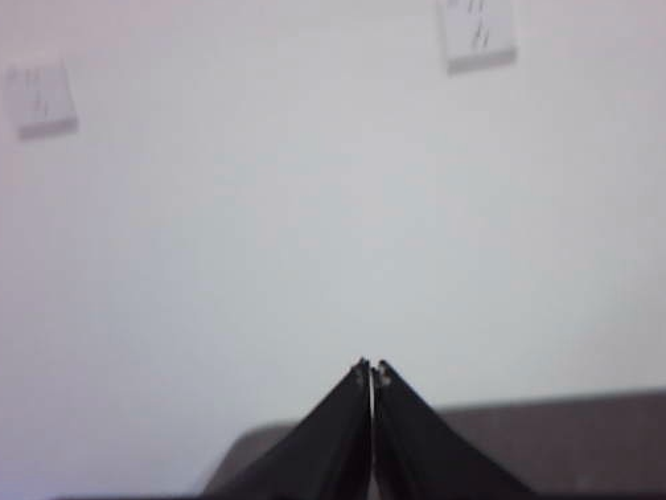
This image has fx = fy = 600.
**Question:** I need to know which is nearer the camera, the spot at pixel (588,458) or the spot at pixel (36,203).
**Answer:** the spot at pixel (588,458)

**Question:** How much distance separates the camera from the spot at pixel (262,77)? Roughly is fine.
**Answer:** about 76 centimeters

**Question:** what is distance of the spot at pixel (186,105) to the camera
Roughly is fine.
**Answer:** about 77 centimeters

